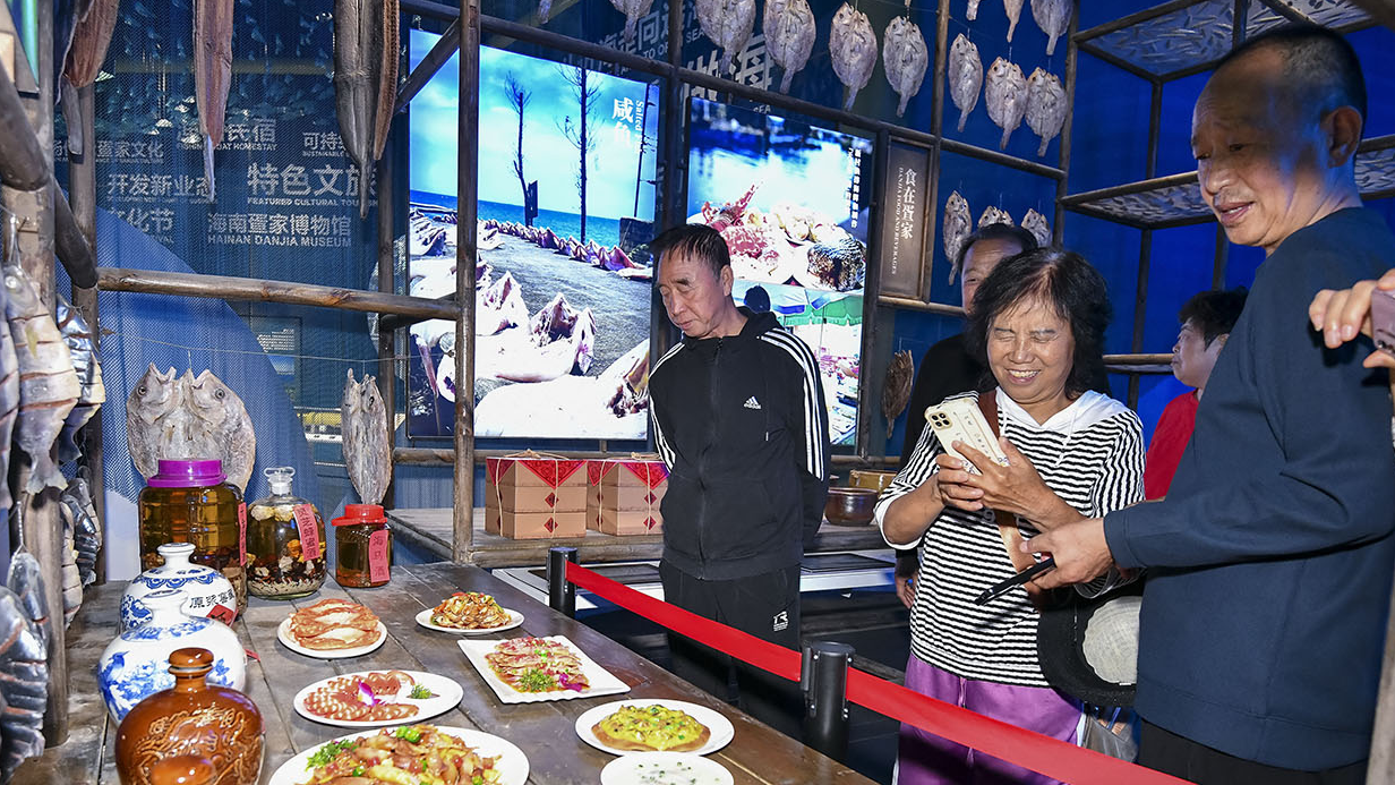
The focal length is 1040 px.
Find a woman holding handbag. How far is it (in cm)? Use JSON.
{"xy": [991, 531], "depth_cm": 198.3}
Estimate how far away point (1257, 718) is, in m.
1.422
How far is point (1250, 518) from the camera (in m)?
1.363
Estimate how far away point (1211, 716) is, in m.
1.465
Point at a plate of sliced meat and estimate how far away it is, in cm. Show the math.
Position in the image: (377, 698)
Opposite edges: (293, 704), (460, 693)
Size in the image = √((460 − 293)² + (704 − 693)²) = 167 px
Physical size ≈ 26.9 cm
Distance = focal length × physical size ÷ size in the image = 1040 × 26.9 ÷ 167 = 167.5 cm
